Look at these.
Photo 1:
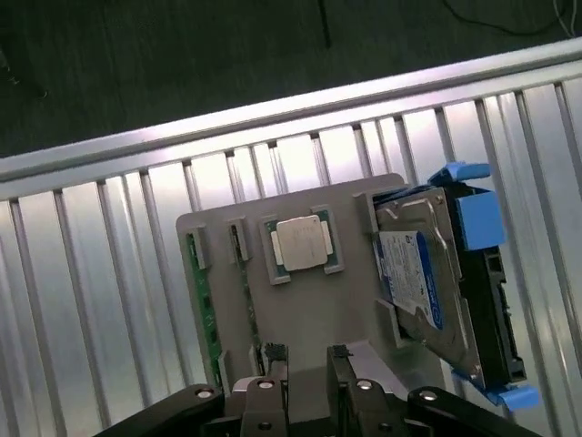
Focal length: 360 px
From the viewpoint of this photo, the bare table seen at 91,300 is 0.32m away.
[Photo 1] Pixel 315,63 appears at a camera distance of 1.19m.
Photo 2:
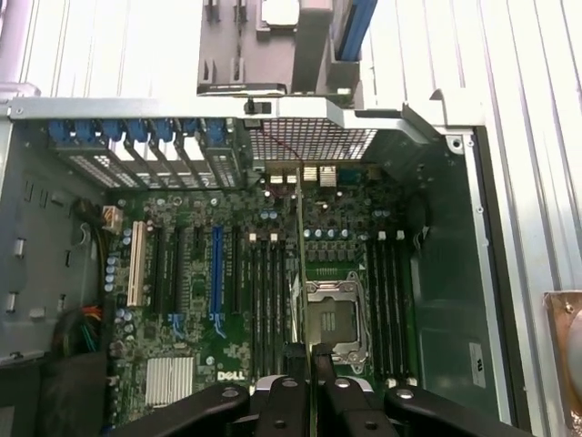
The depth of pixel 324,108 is 0.26m.
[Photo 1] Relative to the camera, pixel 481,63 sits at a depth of 0.34m.
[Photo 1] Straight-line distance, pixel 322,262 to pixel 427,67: 1.15m.
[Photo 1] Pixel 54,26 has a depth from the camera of 1.16m.
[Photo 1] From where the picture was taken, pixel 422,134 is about 0.33m away.
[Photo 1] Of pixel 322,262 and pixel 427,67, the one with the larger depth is pixel 427,67.
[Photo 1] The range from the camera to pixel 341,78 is 1.19m.
